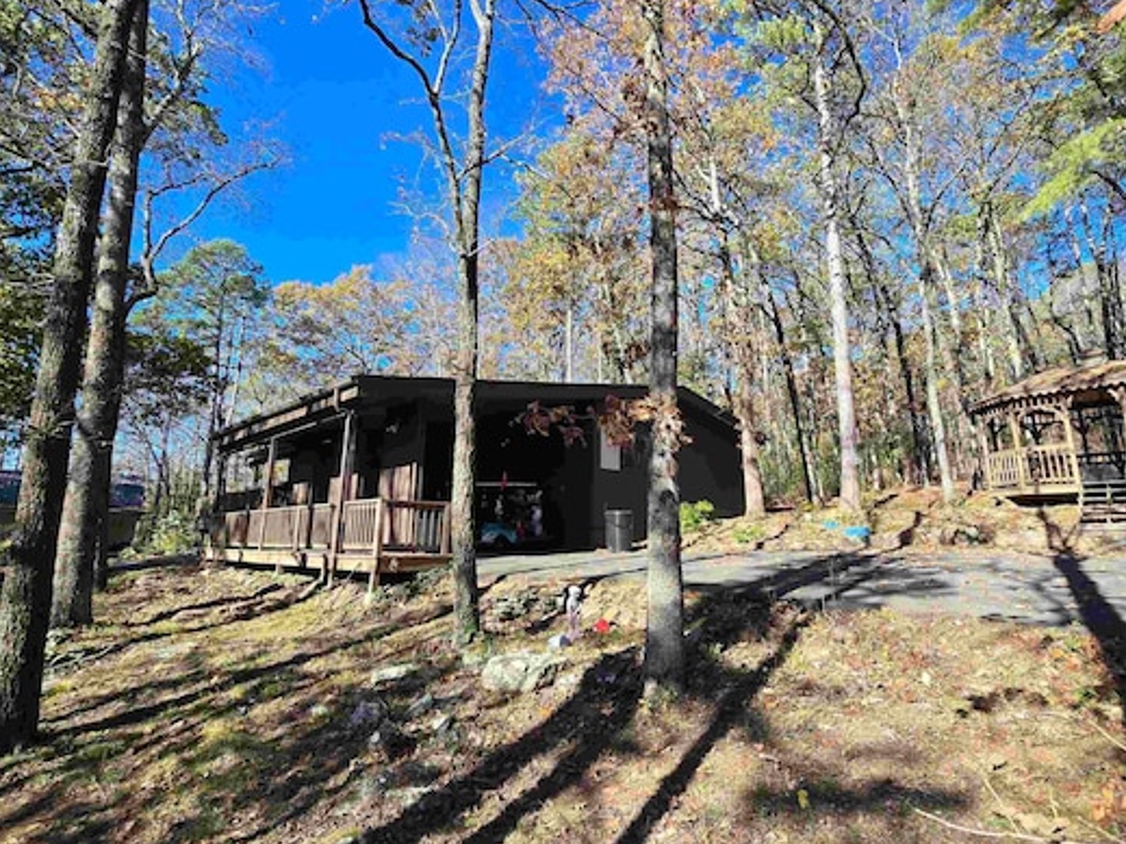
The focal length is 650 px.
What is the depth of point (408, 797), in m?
4.756
